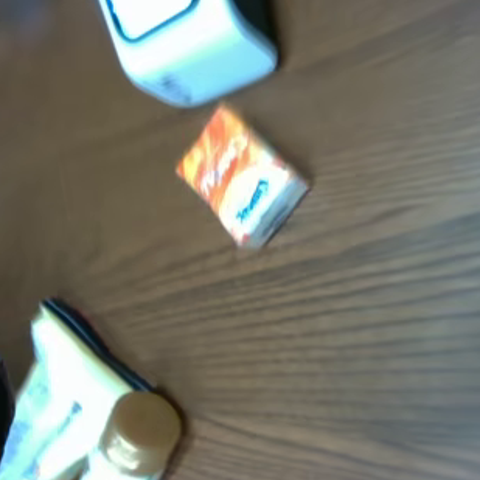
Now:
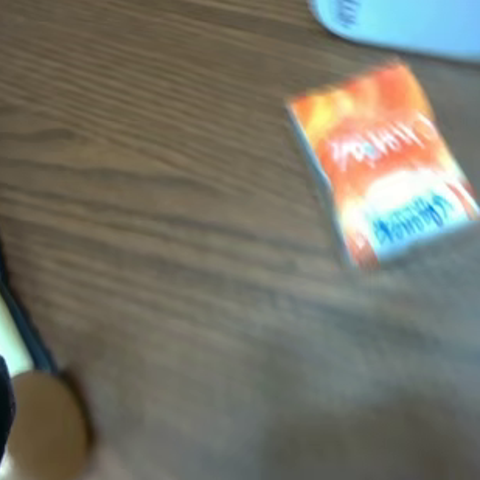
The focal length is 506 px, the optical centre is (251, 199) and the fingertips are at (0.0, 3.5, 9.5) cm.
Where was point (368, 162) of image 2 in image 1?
[218, 183]
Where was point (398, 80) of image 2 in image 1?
[217, 121]
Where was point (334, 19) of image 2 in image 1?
[181, 101]
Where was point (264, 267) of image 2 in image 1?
[221, 268]
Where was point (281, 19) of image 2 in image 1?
[165, 114]
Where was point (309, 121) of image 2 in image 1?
[186, 175]
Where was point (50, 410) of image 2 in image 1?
[149, 411]
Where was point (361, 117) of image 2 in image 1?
[207, 157]
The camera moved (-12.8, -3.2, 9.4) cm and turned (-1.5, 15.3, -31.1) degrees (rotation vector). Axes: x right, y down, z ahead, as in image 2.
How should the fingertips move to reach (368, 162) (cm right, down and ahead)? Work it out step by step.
Same point in image 1: (218, 183)
Lens distortion: small
Corrected for the turn = (218, 183) rotated by (1.5, -15.3, 31.1) degrees = (101, 116)
Shift in x = 101 - 368 = -267 px
Pixels from centre = 101 - 251 = -150 px
Depth = (focal length * move right - pixels from centre * move ahead) / shift = (506 * (-12.8) - (-150) * 9.4) / (-267) = (-6476.8 - (-1410)) / (-267) = -5066.8 / (-267) = 19.0 cm
Right of the camera = (x - centre x) * depth / focal length = (368 - 251) * 19.0 / 506 = 4.4 cm
Down from the camera = (y - centre y) * depth / focal length = (162 - 199) * 19.0 / 506 = -1.4 cm
From the fingertips = (right, down, depth) - fingertips = (4.4, -1.4, 19.0) - (0.0, 3.5, 9.5) = (4.4, -4.9, 9.5) cm
Between the fingers? no
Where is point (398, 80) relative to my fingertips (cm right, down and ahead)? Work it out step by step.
Same point in image 1: (217, 121)
Lens distortion: small
Corrected for the turn = (217, 121) rotated by (1.5, -15.3, 31.1) degrees = (134, 61)
Shift in x = 134 - 398 = -264 px
Pixels from centre = 134 - 251 = -117 px
Depth = (focal length * move right - pixels from centre * move ahead) / shift = (506 * (-12.8) - (-117) * 9.4) / (-264) = (-6476.8 - (-1099.8)) / (-264) = -5377 / (-264) = 20.4 cm
Right of the camera = (x - centre x) * depth / focal length = (398 - 251) * 20.4 / 506 = 5.9 cm
Down from the camera = (y - centre y) * depth / focal length = (80 - 199) * 20.4 / 506 = -4.8 cm
From the fingertips = (right, down, depth) - fingertips = (5.9, -4.8, 20.4) - (0.0, 3.5, 9.5) = (5.9, -8.3, 10.9) cm
Between the fingers? no
